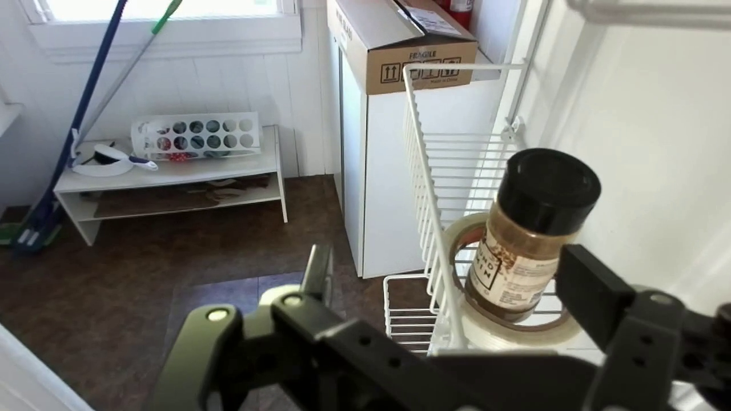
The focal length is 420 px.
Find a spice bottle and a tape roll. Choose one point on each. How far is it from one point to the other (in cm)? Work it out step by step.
Spice bottle: pixel (549, 190), depth ~ 18.7 cm
Tape roll: pixel (493, 334), depth ~ 22.6 cm
Gap across the image ~ 7.7 cm
Depth gap = 22.6 - 18.7 = 3.9 cm
Straight-line distance = sqrt(gap across the image**2 + depth gap**2) = sqrt(7.7**2 + 3.9**2) = 8.6 cm
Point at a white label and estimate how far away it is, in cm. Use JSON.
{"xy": [509, 277], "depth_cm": 21.8}
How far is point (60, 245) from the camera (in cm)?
157.6
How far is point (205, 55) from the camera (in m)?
1.425
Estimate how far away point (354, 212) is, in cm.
136.6
